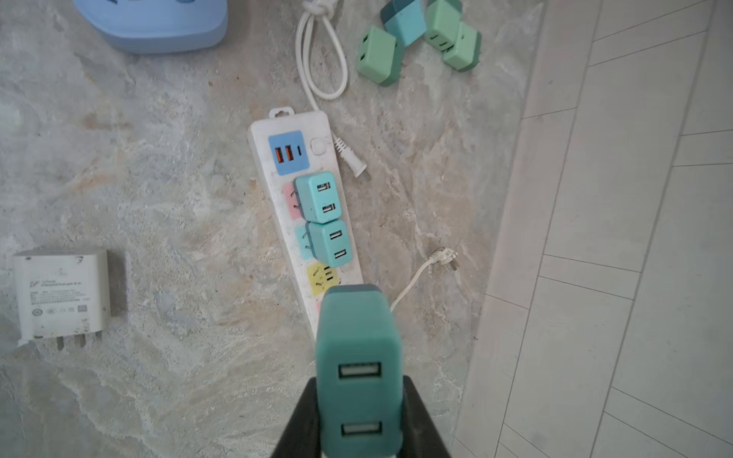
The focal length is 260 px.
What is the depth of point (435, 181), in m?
0.420
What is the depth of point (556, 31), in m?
0.450
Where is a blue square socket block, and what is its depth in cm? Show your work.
Location: (286, 144)
Edge pixels: (273, 156), (305, 148)
Apparent size = sqrt((305 - 273)**2 + (156 - 148)**2) = 33 px
Physical size ~ 3.4 cm
Depth = focal length * physical size / apparent size = 260 * 3.4 / 33 = 26.8 cm
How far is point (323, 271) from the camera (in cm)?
30.4
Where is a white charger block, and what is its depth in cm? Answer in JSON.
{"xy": [62, 280], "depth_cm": 19.6}
